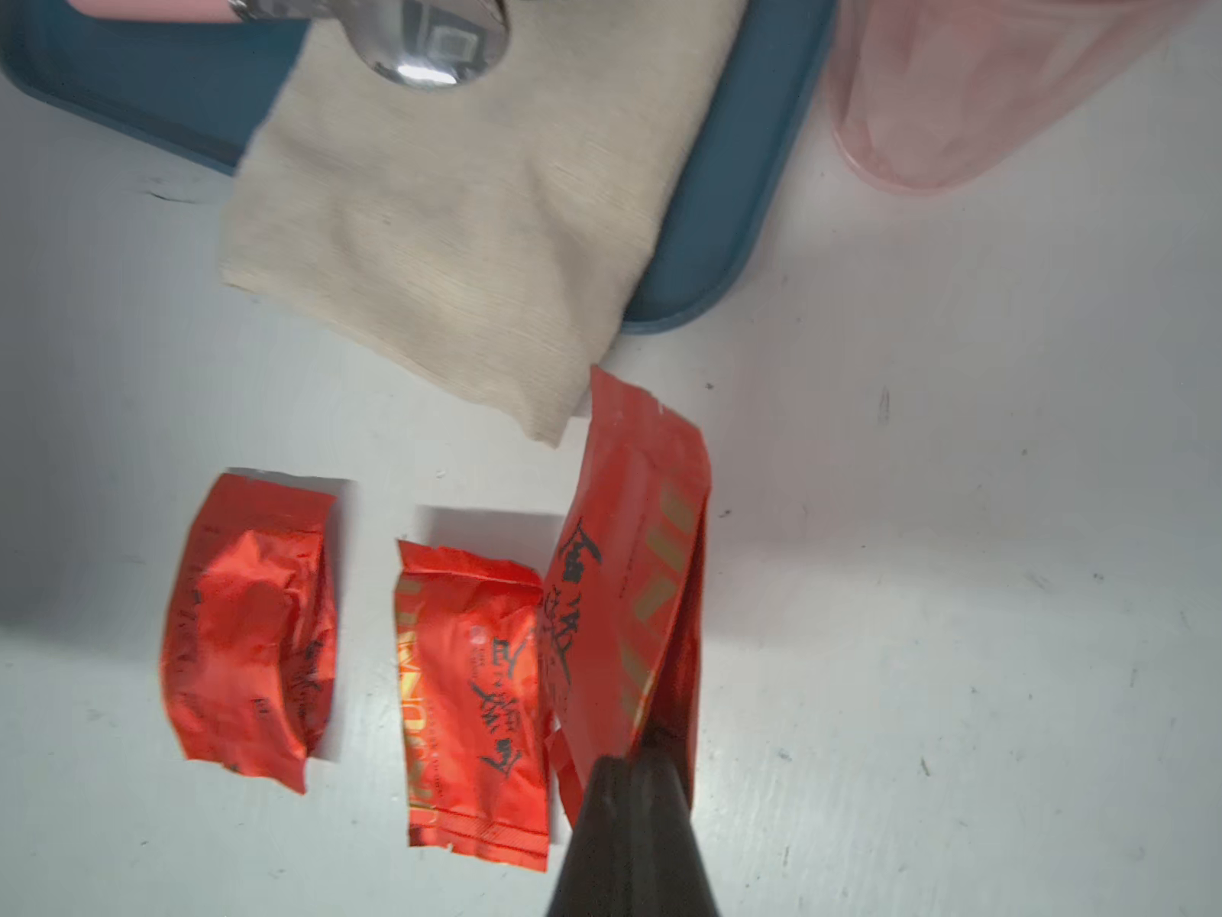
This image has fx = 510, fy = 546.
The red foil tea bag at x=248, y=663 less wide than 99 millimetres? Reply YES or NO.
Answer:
YES.
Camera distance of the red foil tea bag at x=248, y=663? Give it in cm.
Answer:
Looks like 18.0 centimetres.
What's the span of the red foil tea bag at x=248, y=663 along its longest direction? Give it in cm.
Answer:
Estimated 10.1 centimetres.
